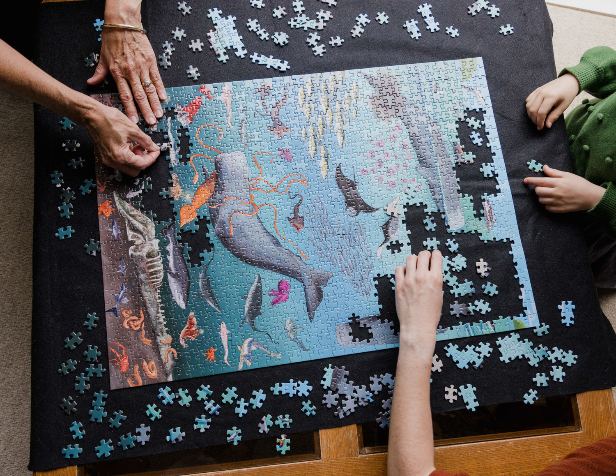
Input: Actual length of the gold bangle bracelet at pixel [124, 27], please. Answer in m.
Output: Estimated 0.065 m.
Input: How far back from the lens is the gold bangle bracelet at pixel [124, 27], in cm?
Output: 72.7 cm.
